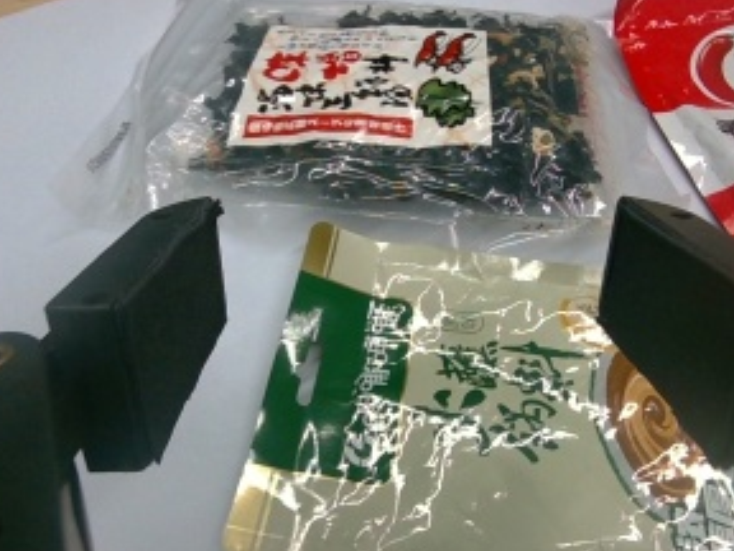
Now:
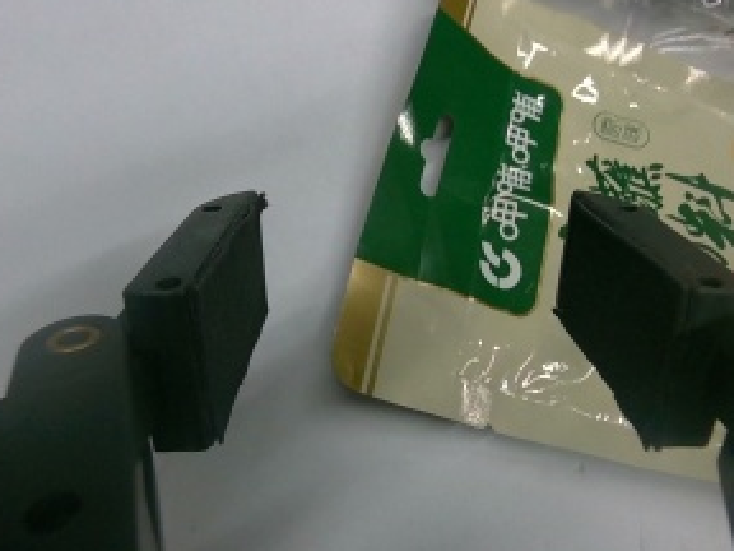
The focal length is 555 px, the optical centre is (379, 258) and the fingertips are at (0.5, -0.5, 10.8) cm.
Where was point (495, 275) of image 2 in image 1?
[358, 457]
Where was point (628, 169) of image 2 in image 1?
[469, 350]
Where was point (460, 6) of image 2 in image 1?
[320, 261]
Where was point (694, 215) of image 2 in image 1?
[528, 376]
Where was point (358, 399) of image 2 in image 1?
out of view
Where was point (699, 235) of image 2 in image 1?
[531, 393]
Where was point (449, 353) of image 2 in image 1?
[320, 525]
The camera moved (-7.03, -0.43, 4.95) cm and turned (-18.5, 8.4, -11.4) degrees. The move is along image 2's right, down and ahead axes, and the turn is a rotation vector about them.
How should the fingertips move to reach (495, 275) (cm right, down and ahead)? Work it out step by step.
Match in image 1: (358, 457)
Lens distortion: small
Corrected for the turn = (358, 457) rotated by (18.5, -8.4, 11.4) degrees = (259, 257)
Parallax in x = 259 - 495 = -236 px
Pixels from centre = 259 - 379 = -120 px
Depth = (focal length * move right - pixels from centre * move ahead) / parallax = (555 * (-7.03) - (-120) * 4.95) / (-236) = (-3901.65 - (-594)) / (-236) = -3307.65 / (-236) = 14.0 cm
Right of the camera = (x - centre x) * depth / focal length = (495 - 379) * 14.0 / 555 = 2.9 cm
Down from the camera = (y - centre y) * depth / focal length = (275 - 258) * 14.0 / 555 = 0.4 cm
Offset = (right, down, depth) - fingertips = (2.9, 0.4, 14.0) - (0.5, -0.5, 10.8) = (2.4, 0.9, 3.2) cm
Would closing now pinch that exact spot? no
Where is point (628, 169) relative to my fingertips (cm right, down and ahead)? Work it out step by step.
Match in image 1: (469, 350)
Lens distortion: small
Corrected for the turn = (469, 350) rotated by (18.5, -8.4, 11.4) degrees = (385, 178)
Parallax in x = 385 - 628 = -243 px
Pixels from centre = 385 - 379 = 6 px
Depth = (focal length * move right - pixels from centre * move ahead) / parallax = (555 * (-7.03) - 6 * 4.95) / (-243) = (-3901.65 - 29.7) / (-243) = -3931.35 / (-243) = 16.2 cm
Right of the camera = (x - centre x) * depth / focal length = (628 - 379) * 16.2 / 555 = 7.3 cm
Down from the camera = (y - centre y) * depth / focal length = (169 - 258) * 16.2 / 555 = -2.6 cm
Offset = (right, down, depth) - fingertips = (7.3, -2.6, 16.2) - (0.5, -0.5, 10.8) = (6.8, -2.1, 5.4) cm
Would closing now pinch that exact spot? no
